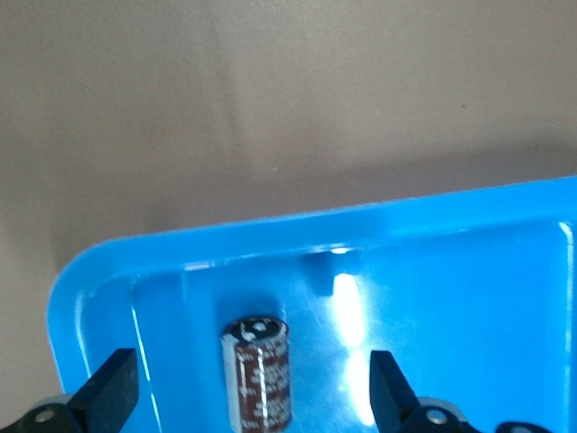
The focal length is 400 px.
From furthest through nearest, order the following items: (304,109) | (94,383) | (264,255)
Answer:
(304,109) → (264,255) → (94,383)

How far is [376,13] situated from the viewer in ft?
0.556

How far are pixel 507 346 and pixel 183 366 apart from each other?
0.542ft

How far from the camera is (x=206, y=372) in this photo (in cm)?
19.3

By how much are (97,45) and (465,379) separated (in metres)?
0.237

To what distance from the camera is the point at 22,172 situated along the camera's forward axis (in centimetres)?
17.0

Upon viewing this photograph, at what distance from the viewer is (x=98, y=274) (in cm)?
14.9

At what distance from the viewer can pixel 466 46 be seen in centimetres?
17.5

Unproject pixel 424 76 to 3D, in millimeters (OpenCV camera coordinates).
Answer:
(60, -62, 176)

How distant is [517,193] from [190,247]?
12.9 cm

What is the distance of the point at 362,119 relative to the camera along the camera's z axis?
177 millimetres

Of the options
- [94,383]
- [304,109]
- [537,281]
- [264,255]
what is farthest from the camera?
[537,281]

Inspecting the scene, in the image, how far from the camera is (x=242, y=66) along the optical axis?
0.555 ft

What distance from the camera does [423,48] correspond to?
17.4 centimetres

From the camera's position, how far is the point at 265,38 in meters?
0.168

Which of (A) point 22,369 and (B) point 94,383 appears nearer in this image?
(B) point 94,383

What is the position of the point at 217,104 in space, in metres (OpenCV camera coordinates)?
(-0.031, -0.049, 0.171)

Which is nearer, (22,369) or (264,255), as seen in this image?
(264,255)

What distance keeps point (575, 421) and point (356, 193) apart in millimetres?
173

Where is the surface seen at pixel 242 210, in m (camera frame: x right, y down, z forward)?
(-0.021, -0.003, 0.181)

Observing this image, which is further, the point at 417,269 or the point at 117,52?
the point at 417,269

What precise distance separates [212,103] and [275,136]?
0.101ft

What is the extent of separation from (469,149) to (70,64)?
0.180 meters
